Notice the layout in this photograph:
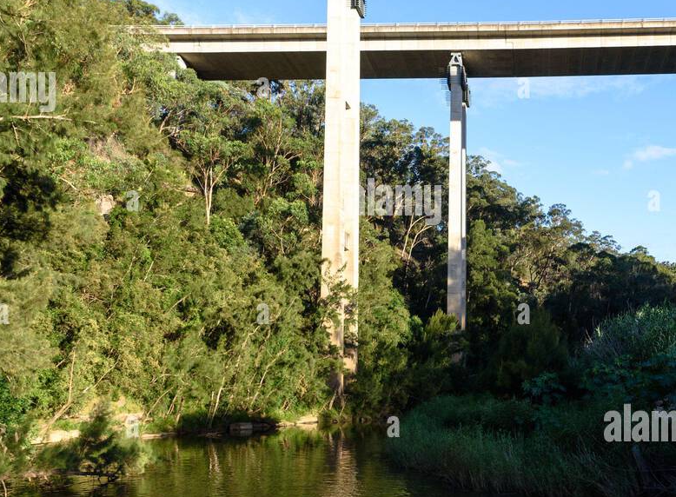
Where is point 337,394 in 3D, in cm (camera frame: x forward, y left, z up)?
(3080, 0, -503)

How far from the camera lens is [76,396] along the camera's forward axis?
2240 centimetres

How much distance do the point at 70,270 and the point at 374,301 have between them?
12.7 meters

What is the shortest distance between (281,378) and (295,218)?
10106 mm

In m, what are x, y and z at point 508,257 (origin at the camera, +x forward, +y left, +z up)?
(52.77, -10.24, -0.55)

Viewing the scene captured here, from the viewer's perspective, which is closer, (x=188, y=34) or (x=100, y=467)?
(x=100, y=467)

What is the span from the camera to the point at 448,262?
40.3m

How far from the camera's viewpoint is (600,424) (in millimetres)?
16154

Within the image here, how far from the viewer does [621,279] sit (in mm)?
47623

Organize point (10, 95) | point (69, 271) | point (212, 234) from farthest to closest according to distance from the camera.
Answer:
1. point (212, 234)
2. point (69, 271)
3. point (10, 95)

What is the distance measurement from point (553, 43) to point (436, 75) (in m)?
7.25

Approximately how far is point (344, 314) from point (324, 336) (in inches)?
60.2

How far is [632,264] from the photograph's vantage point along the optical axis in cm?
5159

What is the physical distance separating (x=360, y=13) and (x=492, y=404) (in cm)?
1682

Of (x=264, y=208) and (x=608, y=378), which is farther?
(x=264, y=208)

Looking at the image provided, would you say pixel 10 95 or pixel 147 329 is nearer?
pixel 10 95

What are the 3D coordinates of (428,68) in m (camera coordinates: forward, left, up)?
(41.69, -4.29, 8.51)

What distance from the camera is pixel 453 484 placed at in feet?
59.8

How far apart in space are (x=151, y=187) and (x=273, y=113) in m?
13.5

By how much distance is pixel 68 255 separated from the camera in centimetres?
2400

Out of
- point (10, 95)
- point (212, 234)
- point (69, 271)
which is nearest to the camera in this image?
point (10, 95)

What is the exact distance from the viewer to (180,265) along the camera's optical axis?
2825 cm

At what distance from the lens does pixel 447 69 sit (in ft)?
134
